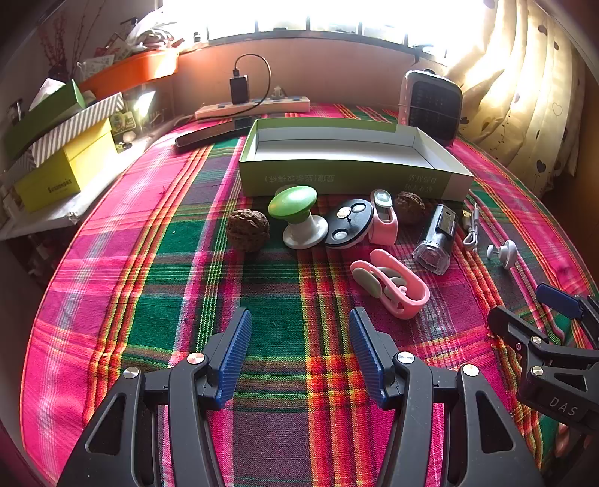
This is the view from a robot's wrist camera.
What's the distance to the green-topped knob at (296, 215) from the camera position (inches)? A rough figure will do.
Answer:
approx. 5in
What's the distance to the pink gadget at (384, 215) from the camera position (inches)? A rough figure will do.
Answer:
approx. 6in
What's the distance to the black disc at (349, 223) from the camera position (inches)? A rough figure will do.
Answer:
approx. 6in
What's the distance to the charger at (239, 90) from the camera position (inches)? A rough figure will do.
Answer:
approx. 16in
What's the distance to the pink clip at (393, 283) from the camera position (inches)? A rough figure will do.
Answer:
approx. 5in
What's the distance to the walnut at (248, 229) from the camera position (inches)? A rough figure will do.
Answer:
approx. 6in
